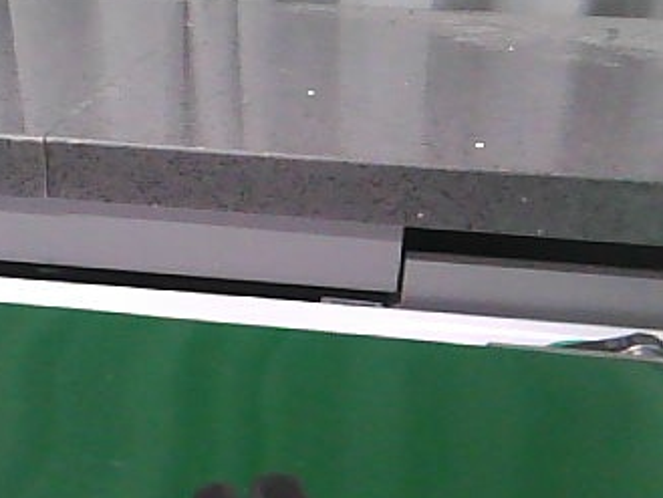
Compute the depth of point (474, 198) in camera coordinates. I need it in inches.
23.3 in
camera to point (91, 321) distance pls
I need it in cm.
42.7 cm
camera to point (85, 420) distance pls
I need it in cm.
35.5 cm
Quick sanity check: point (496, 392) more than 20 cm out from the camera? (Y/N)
Y
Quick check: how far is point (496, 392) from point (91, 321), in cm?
17.4 cm
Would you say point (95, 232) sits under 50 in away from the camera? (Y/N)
Y
